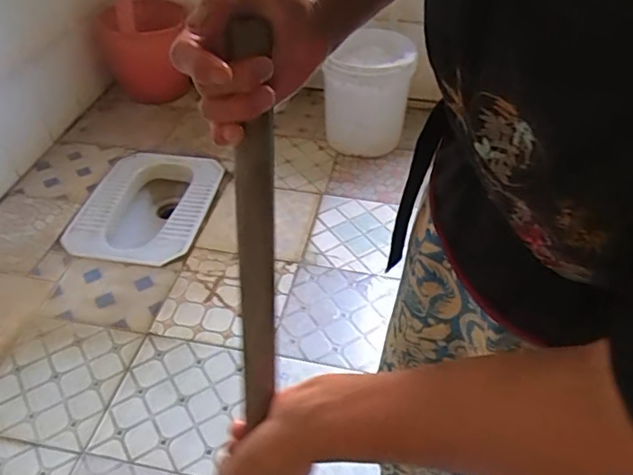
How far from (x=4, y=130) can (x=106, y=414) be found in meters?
0.896

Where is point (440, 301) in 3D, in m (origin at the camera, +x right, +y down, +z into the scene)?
(0.121, 0.063, 0.538)

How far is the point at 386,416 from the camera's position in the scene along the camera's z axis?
0.340 metres

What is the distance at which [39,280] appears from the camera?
138.4cm

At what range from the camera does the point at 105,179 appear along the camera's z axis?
167.4cm

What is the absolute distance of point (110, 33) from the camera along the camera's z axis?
5.874 feet

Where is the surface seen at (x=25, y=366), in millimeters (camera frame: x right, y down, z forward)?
(-638, 283, 1203)

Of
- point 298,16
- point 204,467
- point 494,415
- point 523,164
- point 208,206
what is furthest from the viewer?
point 208,206

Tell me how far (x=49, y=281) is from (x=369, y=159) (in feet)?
3.297

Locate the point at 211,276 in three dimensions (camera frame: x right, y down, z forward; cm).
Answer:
(-26.9, 10.0, 140.7)

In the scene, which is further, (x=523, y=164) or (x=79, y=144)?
(x=79, y=144)

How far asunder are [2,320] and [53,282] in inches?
5.83

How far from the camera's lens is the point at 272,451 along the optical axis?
38.9 cm

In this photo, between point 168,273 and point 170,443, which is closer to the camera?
point 170,443

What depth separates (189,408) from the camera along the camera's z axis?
1.153 m

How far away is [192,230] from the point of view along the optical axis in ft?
4.972

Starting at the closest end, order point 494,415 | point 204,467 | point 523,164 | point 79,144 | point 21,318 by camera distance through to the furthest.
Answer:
point 523,164
point 494,415
point 204,467
point 21,318
point 79,144

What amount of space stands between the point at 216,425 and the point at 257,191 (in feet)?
2.858

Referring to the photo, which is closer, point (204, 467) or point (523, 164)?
point (523, 164)

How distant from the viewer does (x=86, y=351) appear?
1.251m

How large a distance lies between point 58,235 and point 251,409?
1270mm

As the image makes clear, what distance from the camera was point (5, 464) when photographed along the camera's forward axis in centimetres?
105.2

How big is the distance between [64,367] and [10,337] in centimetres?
15.7
